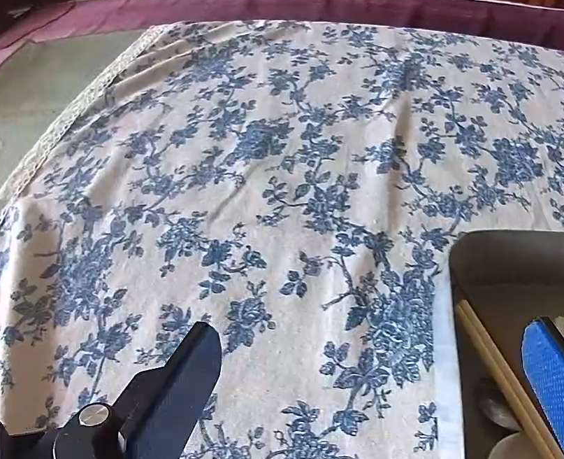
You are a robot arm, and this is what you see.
Could you estimate how far pixel x=306, y=105 is from the camera? In inches, please. Round it. 16 inches
Of pixel x=33, y=8 and the grey tray at pixel x=514, y=251, which has the smaller depth? the grey tray at pixel x=514, y=251
how far away is pixel x=384, y=327 from the camera in this shot
In inches, please. Round it. 10 inches
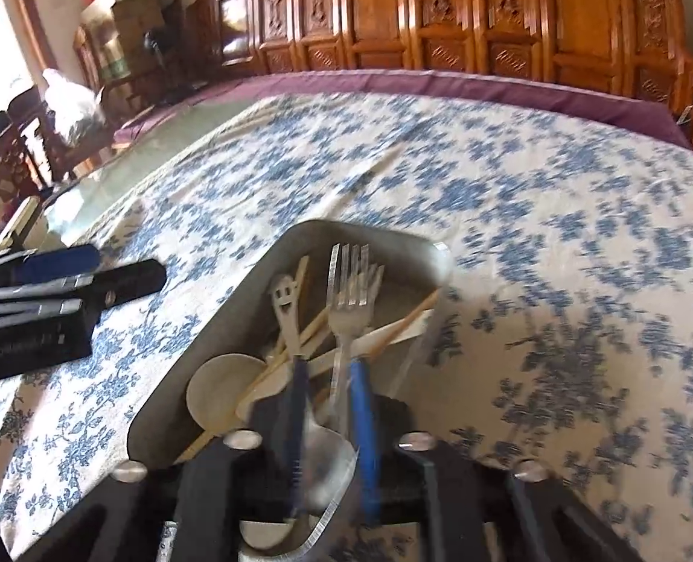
Could you estimate how far the smiley-handled spoon at pixel x=285, y=306 is from the camera? In inches, please. Round it. 10 inches
Of the steel fork at pixel x=348, y=293 and pixel x=175, y=96, which has the smaller depth? the steel fork at pixel x=348, y=293
how far away is the round cream-coloured spoon at pixel x=220, y=384 from the camera in this shot
In inches, please. Round it. 8 inches
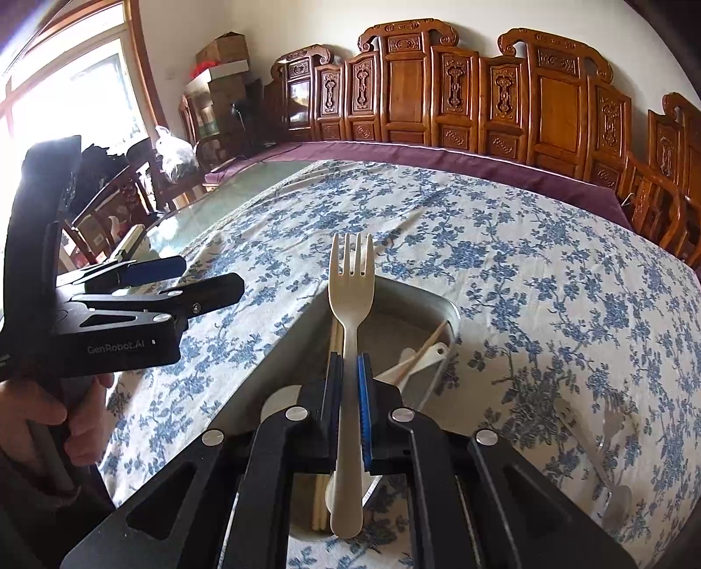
Could you estimate how far the cream fork at pixel x=350, y=302 is from the camera? In inches, please. Round it. 6 inches
Of pixel x=245, y=335 and pixel x=372, y=443, which has the smaller depth? pixel x=372, y=443
how far away is pixel x=531, y=248 from the camera in this shot
In inches, please. Round it. 12 inches
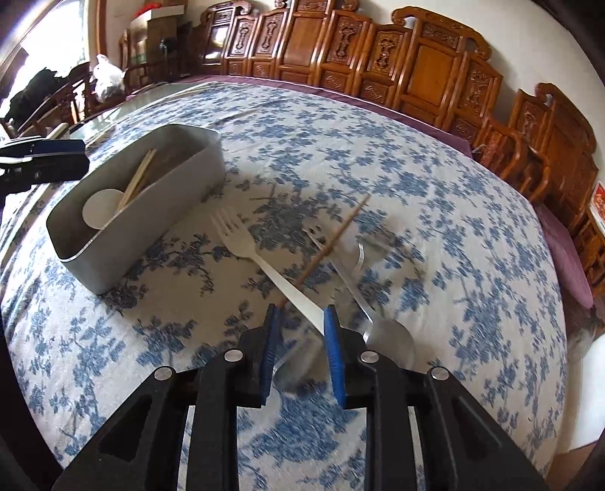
Could you estimate how far the white fork at pixel x=287, y=287 is from the camera? In inches, please. Round it. 7 inches
Of pixel x=176, y=255 and pixel x=434, y=351, which has the smaller depth? pixel x=434, y=351
how far away is pixel x=107, y=197 from the camera in this shot
In inches, please. Round it. 7 inches
